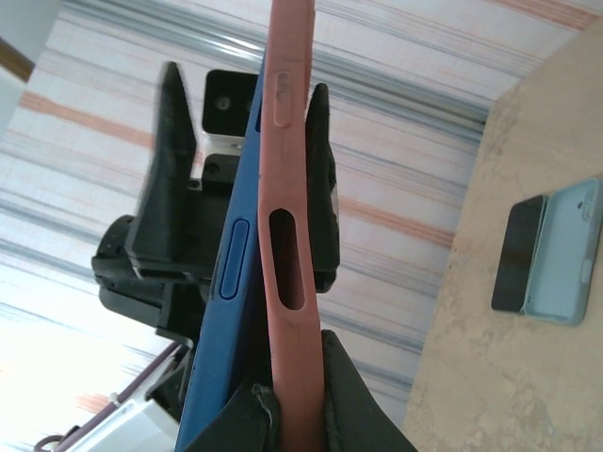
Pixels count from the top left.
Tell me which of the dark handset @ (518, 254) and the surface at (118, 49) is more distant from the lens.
surface at (118, 49)
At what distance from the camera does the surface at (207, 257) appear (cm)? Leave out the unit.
17.4
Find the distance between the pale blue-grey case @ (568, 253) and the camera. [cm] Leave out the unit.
37.6
